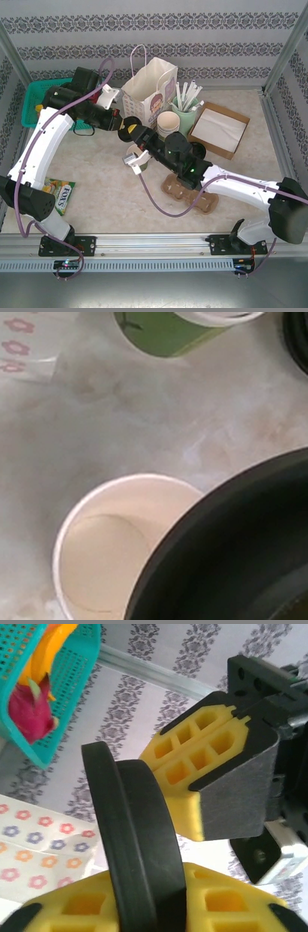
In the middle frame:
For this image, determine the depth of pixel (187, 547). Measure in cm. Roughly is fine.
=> 9 cm
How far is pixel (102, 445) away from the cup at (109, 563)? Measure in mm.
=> 76 mm
